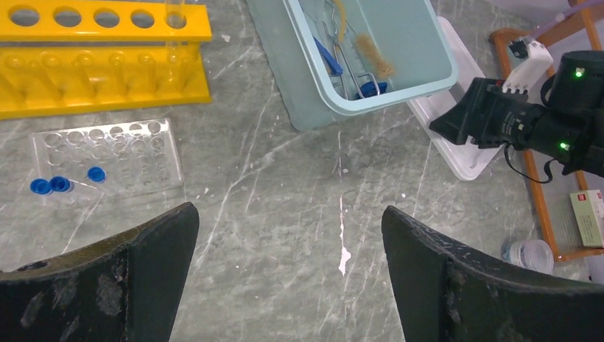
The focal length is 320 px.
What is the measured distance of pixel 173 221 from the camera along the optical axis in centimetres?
11.9

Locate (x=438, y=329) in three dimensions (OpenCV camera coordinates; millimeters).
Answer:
(37, 43, 86)

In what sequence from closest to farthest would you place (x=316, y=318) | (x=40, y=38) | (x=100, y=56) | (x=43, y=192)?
1. (x=43, y=192)
2. (x=40, y=38)
3. (x=100, y=56)
4. (x=316, y=318)

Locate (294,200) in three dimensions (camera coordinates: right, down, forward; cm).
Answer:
(-1.1, 4.0, 44.1)

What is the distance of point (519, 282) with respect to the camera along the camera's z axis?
0.199ft

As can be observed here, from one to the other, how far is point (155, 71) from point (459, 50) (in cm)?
56.6

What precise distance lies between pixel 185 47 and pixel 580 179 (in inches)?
32.91

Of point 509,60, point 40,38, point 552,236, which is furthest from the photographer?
point 509,60

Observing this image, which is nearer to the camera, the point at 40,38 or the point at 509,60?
the point at 40,38

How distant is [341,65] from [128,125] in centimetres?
32.0

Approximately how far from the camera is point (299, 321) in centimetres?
40.7

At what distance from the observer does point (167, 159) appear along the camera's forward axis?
38.6 centimetres

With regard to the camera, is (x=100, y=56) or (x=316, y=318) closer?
(x=100, y=56)

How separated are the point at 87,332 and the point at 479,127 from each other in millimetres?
503

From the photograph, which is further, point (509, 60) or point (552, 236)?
point (509, 60)

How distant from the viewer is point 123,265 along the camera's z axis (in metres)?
0.086

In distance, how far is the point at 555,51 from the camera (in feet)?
2.462

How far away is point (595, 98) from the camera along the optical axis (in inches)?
13.34

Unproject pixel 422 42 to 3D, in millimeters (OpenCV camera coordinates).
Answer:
(167, -178, 438)

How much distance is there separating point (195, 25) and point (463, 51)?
21.29 inches

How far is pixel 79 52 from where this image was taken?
0.360m

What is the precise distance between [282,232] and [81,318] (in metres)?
0.358

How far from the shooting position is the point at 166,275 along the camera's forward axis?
114 mm
